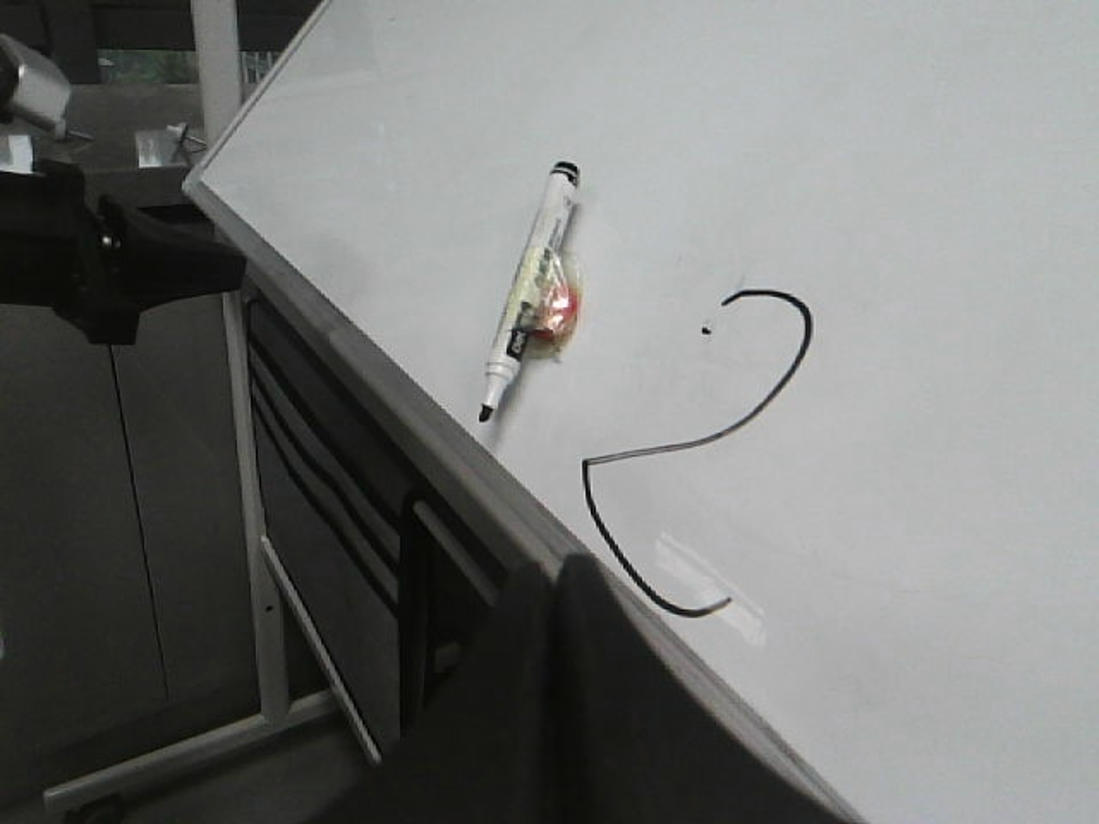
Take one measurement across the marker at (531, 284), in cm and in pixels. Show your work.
True span ≈ 13.3 cm
Endpoints: (483, 421), (573, 166)
Apparent span = √((573 − 483)² + (421 − 166)²) = 270 px
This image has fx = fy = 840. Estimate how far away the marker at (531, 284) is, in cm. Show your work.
Distance = focal length × true span ÷ apparent span = 840 × 13.3 ÷ 270 = 41.4 cm
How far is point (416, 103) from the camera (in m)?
0.600
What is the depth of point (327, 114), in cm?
69.1
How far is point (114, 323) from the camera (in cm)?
39.1
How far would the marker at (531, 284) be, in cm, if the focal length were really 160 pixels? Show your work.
Distance = focal length × true span ÷ apparent span = 160 × 13.3 ÷ 270 = 7.9 cm
